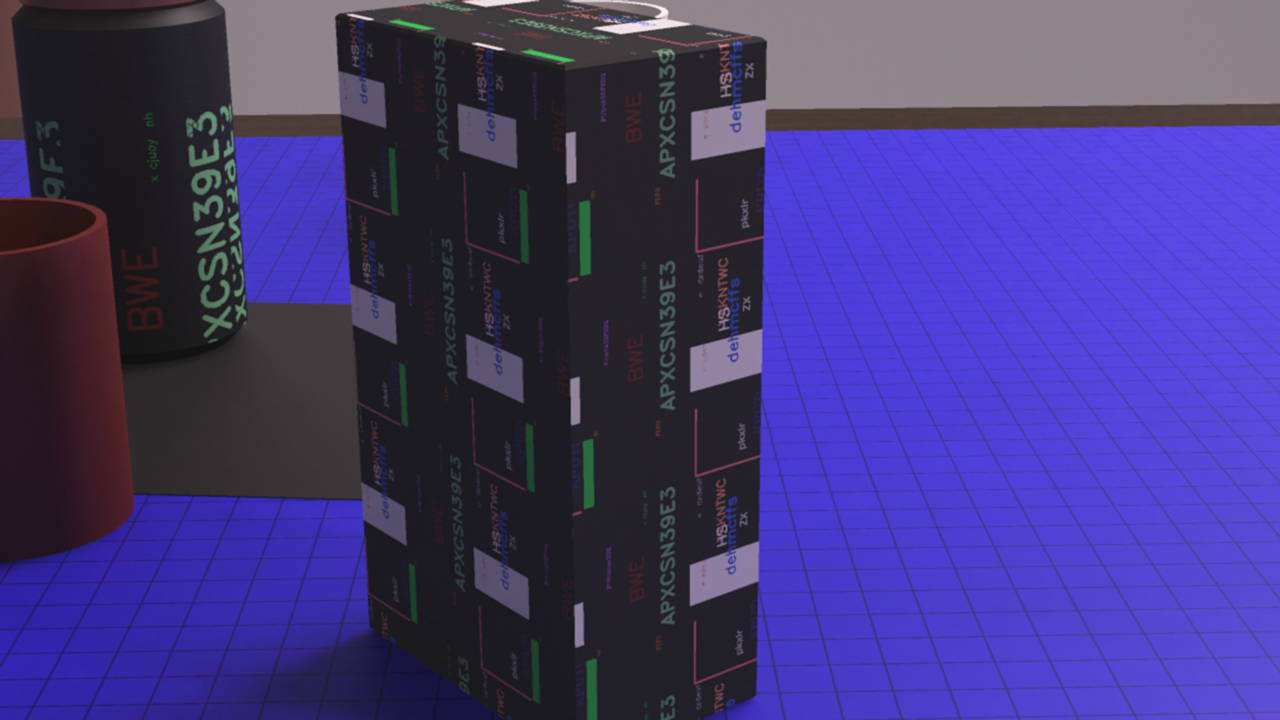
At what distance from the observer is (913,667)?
0.505 meters

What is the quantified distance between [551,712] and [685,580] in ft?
0.147

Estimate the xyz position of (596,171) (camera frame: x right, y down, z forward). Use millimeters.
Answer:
(-9, -41, 415)

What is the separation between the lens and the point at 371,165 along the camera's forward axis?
0.475 metres

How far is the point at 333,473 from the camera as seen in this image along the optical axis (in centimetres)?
63.3

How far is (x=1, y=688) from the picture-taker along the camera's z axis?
49.7 centimetres

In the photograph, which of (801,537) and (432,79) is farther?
(801,537)

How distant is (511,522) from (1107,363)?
0.350 meters

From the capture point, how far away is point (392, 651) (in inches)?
20.30

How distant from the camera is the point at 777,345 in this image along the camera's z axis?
75.8 cm

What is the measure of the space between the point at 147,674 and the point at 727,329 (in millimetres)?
182

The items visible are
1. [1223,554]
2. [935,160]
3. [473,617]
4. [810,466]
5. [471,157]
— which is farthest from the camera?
[935,160]

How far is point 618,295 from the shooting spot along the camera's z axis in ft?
1.403

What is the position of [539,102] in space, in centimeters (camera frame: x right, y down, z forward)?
(-2.2, -5.5, 41.3)

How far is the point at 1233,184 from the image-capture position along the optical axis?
1.005 m

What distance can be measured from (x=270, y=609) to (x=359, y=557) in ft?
0.131

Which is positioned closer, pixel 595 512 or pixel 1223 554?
pixel 595 512

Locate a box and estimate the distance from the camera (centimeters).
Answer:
(559, 349), 42.6 centimeters
